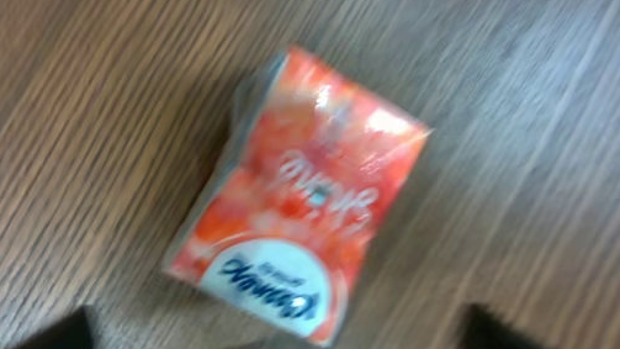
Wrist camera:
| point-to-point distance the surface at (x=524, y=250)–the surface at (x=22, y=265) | 18 centimeters |
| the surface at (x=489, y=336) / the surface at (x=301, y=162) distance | 6 centimeters |
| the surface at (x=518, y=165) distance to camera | 16 centimeters |
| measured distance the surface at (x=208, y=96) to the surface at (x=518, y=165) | 12 centimeters |
